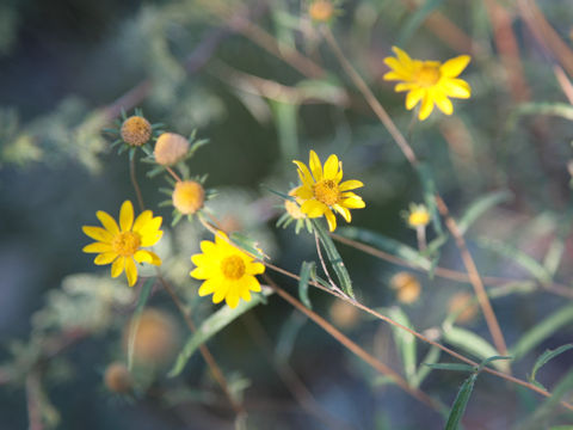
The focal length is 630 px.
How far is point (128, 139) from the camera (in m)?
0.23
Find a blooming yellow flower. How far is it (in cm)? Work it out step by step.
Location: (429, 81)
Edges: (388, 72), (470, 92)
Size in the image = sqrt((470 - 388)^2 + (92 - 72)^2) = 84 px
Physical size: about 3.3 cm
Depth = focal length * physical size / size in the image = 630 * 3.3 / 84 = 24.8 cm
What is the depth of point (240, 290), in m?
0.23
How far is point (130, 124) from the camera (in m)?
0.23
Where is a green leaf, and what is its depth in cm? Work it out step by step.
Location: (214, 329)
Edges: (167, 374), (267, 288)
Size in the image = sqrt((267 - 167)^2 + (374 - 288)^2) = 132 px
Physical size: about 5.1 cm
Depth = focal length * physical size / size in the image = 630 * 5.1 / 132 = 24.3 cm
